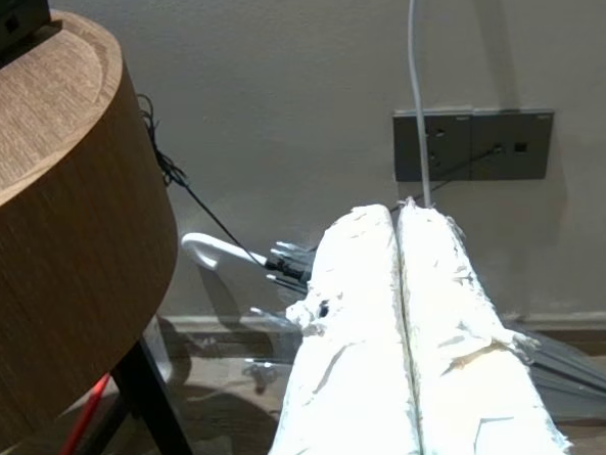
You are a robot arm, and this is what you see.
Operator: What's the distance between point <28, 373> and the folded umbrella seen at <599, 388>? I need it in centimeters.
Robot: 70.0
Operator: For this image, determine the depth of point <75, 26>. I need it in centimeters.
Robot: 55.1
Operator: What's the z-distance of point <43, 289> from the camera? I need it in centimeters.
Robot: 39.2
